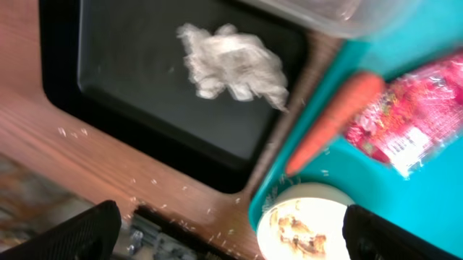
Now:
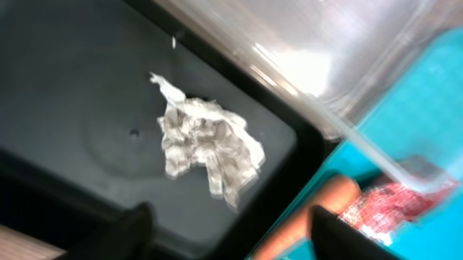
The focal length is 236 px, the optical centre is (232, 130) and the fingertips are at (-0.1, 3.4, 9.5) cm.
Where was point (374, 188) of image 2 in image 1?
[408, 77]
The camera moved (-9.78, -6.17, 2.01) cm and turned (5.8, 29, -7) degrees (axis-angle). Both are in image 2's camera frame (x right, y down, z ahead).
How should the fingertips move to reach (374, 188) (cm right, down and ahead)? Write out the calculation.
In image 1: (408, 77)
Lens distortion: small
Without the rotation = (408, 77) rotated by (-5.8, -29, 7) degrees = (266, 121)
Parallax in x = 266 - 374 = -108 px
Pixels from centre = 266 - 232 = 34 px
Depth = (focal length * move right - pixels from centre * move ahead) / parallax = (236 * (-9.78) - 34 * 2.01) / (-108) = (-2308.08 - 68.34) / (-108) = -2376.42 / (-108) = 22.0 cm
Right of the camera: about 13.4 cm
Down from the camera: about 5.5 cm
From the fingertips = (right, down, depth) - fingertips = (13.4, 5.5, 22.0) - (-0.1, 3.4, 9.5) = (13.5, 2.1, 12.5) cm
Between the fingers? no
